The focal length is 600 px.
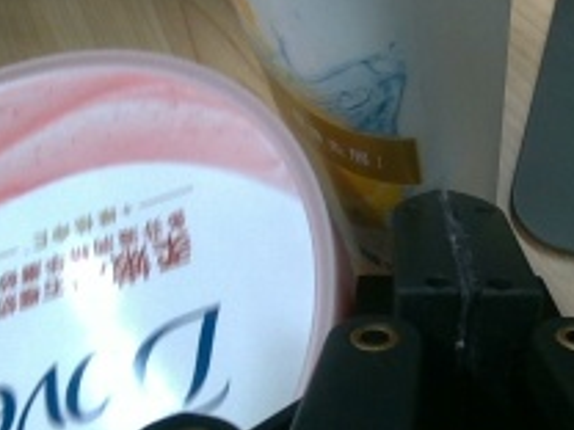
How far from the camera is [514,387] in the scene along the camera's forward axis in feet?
0.243

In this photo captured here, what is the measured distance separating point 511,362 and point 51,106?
84 millimetres

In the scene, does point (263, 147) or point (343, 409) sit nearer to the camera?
point (343, 409)

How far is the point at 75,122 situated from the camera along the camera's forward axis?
0.104 meters

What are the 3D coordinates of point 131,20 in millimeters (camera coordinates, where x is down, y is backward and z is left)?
(-69, -225, 54)

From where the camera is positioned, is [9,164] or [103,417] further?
[9,164]

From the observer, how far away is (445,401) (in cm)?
7.6

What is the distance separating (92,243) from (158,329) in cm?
1.8

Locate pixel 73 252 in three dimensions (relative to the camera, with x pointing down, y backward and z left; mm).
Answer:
(5, -91, 30)

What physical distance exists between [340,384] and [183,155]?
4.7 cm

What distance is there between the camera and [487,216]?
3.61 inches

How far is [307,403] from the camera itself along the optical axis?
2.34 inches

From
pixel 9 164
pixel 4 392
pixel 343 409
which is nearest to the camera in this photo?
pixel 343 409

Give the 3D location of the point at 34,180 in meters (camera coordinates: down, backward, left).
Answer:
(-0.005, -0.100, 0.038)

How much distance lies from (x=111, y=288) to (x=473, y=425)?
0.052 meters

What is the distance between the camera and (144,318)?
0.271 ft

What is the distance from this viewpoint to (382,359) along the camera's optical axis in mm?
66

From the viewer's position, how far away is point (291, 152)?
90mm

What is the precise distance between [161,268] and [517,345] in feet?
0.160

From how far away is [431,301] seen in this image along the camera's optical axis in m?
0.075

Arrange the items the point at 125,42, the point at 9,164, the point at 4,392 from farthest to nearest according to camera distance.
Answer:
1. the point at 125,42
2. the point at 9,164
3. the point at 4,392

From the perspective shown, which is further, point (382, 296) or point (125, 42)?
point (125, 42)
